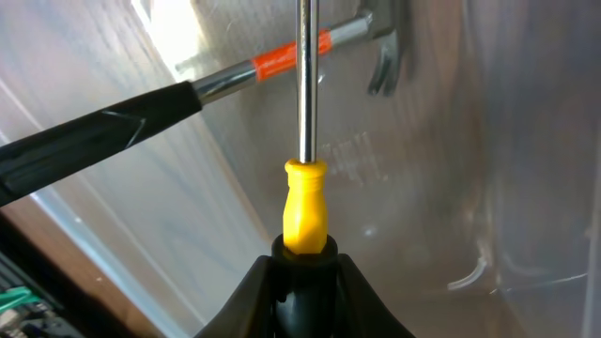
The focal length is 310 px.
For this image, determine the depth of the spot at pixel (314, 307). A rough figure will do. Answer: The distance from the camera to the spot at pixel (314, 307) is 8 centimetres.
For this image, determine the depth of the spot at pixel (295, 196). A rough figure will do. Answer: The distance from the camera to the spot at pixel (295, 196) is 8 centimetres.
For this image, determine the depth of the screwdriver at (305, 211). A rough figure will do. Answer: The distance from the camera to the screwdriver at (305, 211) is 8 centimetres.
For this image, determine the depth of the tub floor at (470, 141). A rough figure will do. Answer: The distance from the camera to the tub floor at (470, 141) is 18 centimetres.
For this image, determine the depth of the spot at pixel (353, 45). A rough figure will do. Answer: The distance from the camera to the spot at pixel (353, 45) is 16 centimetres.
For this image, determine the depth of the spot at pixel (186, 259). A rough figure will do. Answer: The distance from the camera to the spot at pixel (186, 259) is 28 centimetres.
